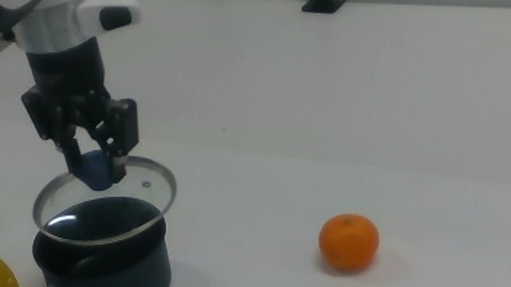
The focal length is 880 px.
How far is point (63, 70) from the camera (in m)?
0.90
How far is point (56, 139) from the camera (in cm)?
99.6
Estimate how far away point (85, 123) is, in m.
0.95
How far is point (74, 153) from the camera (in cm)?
101.7
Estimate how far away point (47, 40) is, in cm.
86.7
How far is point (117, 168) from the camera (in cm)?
98.0
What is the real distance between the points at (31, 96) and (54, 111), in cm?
4.1
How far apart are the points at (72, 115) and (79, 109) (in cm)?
2.6
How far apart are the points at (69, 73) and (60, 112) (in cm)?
6.8
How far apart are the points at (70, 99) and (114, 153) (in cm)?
7.5
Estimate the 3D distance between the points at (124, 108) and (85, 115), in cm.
4.7
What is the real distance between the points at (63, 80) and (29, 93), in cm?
9.4
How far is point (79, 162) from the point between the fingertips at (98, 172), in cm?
2.9
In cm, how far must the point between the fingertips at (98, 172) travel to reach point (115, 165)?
4.3
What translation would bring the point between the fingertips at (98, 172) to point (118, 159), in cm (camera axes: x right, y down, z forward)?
2.7, -1.4, -4.2
